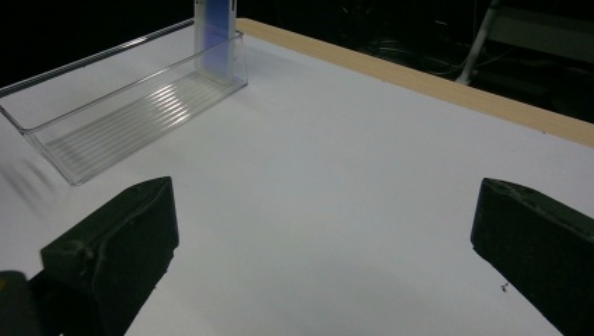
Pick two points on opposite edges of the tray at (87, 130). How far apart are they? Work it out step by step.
True size ~ 24.9 cm
Opposite edges: (29, 140), (245, 61)
Apparent size = sqrt((245 - 29)**2 + (140 - 61)**2) = 230 px
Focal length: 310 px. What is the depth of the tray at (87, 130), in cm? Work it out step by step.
Distance = focal length * true size / apparent size = 310 * 24.9 / 230 = 33.6 cm
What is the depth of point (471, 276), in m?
0.231
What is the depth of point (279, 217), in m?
0.272
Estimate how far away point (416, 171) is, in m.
0.309
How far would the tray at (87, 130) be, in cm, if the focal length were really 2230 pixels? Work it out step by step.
Distance = focal length * true size / apparent size = 2230 * 24.9 / 230 = 241.4 cm
